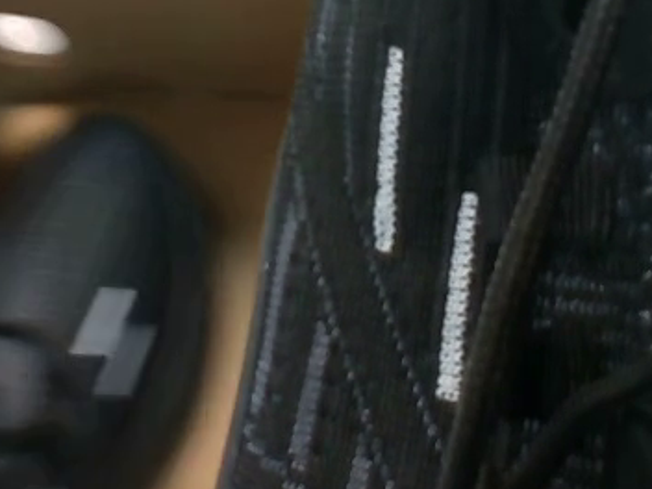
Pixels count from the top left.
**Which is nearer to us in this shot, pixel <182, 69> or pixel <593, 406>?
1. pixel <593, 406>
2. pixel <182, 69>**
1

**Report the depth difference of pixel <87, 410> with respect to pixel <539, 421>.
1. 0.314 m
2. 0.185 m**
2

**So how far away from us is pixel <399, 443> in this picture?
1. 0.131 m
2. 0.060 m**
1

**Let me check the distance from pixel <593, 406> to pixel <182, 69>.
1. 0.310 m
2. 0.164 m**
1

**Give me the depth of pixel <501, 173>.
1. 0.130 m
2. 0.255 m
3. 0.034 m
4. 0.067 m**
1

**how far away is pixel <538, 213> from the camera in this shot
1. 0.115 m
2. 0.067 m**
1

